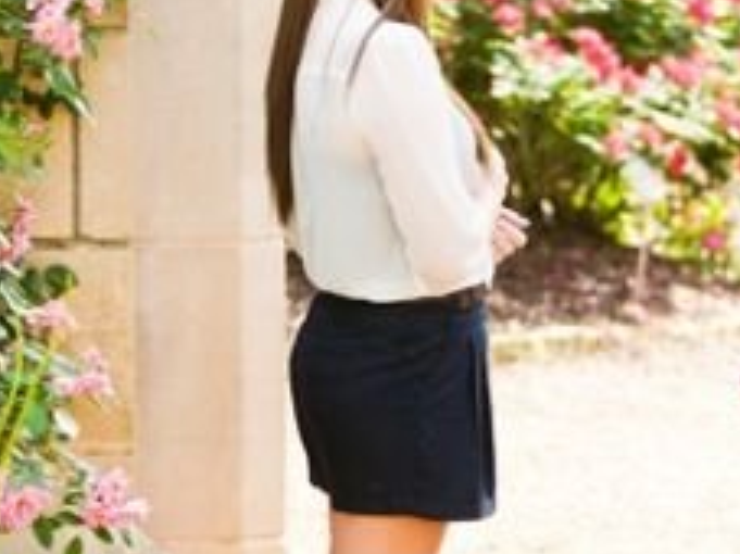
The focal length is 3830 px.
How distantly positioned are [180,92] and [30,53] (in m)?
0.40

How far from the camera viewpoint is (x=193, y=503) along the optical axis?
6.02 meters

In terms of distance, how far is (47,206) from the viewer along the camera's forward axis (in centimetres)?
581

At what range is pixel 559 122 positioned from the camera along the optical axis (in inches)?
543

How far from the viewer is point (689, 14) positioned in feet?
47.7

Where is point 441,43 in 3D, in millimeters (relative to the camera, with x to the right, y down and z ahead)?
(262, -850, 13992)

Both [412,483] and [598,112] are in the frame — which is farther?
[598,112]

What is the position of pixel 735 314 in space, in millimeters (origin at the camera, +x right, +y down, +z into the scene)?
(1324, 136, 13873)

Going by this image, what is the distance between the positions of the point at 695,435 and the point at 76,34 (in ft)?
22.0

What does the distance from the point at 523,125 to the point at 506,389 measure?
1.54m

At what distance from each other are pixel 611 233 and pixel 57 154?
872 centimetres

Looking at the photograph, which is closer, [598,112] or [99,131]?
[99,131]

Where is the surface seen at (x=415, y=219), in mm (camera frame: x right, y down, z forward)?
(62, -78, 5221)

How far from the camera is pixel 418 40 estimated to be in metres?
5.25

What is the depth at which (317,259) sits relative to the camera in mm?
5359

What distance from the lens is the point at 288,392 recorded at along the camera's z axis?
6.11m

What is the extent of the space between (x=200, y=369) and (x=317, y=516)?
4.84m

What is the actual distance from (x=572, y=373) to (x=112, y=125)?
7253 millimetres

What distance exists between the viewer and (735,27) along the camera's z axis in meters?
14.8

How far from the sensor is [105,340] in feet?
19.2
